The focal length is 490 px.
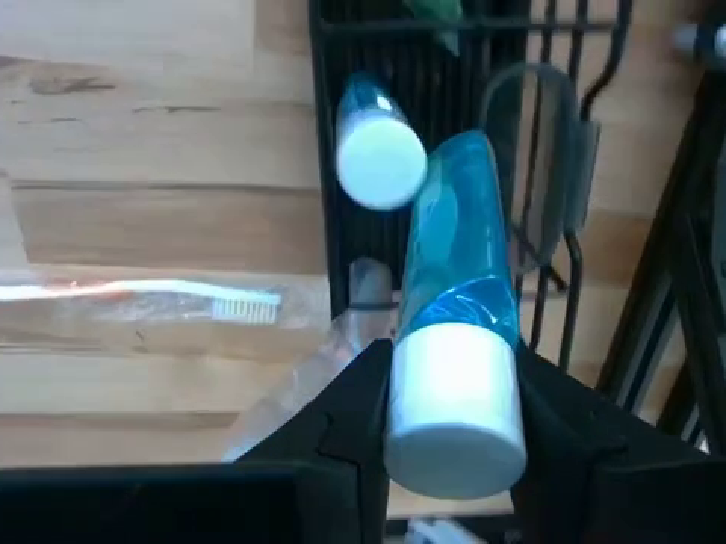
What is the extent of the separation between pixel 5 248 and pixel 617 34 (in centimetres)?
28.3

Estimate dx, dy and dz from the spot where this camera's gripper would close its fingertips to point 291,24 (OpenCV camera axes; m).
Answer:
(-0.047, -0.114, 0.083)

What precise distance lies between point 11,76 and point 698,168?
0.291m

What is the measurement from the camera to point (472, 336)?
0.085 meters

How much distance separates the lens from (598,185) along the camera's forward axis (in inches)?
9.05

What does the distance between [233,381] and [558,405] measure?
22.5 centimetres

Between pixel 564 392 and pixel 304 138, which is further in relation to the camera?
pixel 304 138

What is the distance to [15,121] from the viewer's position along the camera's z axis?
20.4cm

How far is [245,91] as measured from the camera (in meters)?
0.202

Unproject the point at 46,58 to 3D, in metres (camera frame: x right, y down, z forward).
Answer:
(-0.120, -0.082, 0.194)

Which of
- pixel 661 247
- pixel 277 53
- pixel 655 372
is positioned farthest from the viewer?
pixel 655 372

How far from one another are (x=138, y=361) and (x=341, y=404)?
0.220m

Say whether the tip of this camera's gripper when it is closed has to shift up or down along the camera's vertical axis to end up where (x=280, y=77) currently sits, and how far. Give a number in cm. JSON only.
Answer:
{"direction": "up", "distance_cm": 9.7}

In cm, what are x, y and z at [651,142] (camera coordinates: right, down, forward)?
(13.8, -6.2, 22.3)

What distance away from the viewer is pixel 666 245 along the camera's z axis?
23.5cm

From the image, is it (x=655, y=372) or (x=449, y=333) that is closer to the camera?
(x=449, y=333)

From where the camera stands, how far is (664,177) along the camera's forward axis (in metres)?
0.232

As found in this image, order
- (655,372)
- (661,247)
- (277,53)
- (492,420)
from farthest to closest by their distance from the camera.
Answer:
(655,372) > (661,247) > (277,53) > (492,420)

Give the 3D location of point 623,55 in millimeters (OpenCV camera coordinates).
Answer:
(113, -94, 202)

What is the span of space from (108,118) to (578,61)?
19.6 centimetres

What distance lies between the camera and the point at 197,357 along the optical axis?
26.1 centimetres

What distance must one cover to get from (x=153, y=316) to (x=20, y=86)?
111 millimetres

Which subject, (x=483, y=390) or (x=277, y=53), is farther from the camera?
(x=277, y=53)

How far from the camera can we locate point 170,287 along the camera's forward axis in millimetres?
241

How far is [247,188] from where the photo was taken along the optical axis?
220mm

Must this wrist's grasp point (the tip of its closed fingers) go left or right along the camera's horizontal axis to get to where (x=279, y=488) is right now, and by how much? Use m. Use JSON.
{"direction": "left", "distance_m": 0.025}

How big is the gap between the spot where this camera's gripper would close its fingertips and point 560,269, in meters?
0.167
